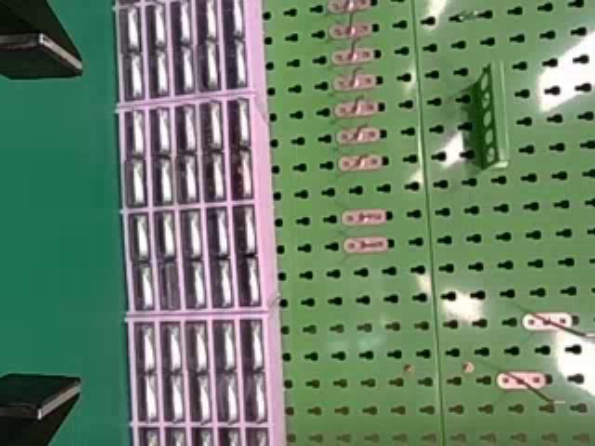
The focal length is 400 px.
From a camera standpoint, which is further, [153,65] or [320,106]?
[320,106]

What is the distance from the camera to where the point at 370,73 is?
745 millimetres

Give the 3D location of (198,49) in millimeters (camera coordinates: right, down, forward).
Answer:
(-155, -270, 615)

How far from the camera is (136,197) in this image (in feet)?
2.000

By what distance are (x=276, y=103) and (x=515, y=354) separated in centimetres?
62.1

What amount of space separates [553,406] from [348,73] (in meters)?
0.684

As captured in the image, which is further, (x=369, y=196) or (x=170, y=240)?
(x=369, y=196)

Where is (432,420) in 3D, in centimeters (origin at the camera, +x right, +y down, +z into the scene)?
(23.7, 35.0, 71.4)

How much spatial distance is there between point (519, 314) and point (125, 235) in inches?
26.51

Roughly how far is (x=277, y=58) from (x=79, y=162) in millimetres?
421

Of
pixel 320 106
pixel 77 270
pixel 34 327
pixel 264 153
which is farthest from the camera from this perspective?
pixel 320 106

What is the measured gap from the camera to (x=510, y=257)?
0.713 meters

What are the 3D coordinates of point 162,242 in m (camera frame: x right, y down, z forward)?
(-0.209, 0.030, 0.609)

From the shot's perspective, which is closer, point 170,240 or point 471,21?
point 170,240

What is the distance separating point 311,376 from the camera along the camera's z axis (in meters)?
0.735

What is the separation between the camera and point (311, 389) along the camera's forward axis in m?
0.734

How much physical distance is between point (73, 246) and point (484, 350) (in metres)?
0.679

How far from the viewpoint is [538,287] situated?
707 millimetres

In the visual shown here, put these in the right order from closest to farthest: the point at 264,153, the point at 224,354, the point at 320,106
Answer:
1. the point at 224,354
2. the point at 264,153
3. the point at 320,106

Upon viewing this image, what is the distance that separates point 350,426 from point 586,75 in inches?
29.20

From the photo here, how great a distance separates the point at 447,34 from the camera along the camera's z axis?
73.5 centimetres

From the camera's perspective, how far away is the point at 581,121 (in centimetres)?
71.0

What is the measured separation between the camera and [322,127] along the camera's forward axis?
2.457ft
